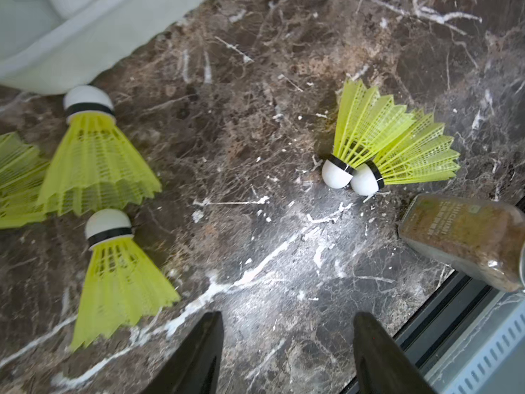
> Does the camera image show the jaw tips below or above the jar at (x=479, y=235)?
The jaw tips appear below the jar at (x=479, y=235) in the camera image.
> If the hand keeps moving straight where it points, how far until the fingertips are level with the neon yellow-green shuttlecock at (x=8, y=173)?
About 9.1 cm, forward only.
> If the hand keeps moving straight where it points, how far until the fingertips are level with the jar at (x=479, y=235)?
About 7.5 cm, forward only.
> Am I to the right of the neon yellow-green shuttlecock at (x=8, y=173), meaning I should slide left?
yes
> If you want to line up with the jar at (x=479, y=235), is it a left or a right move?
From what I can see, right.
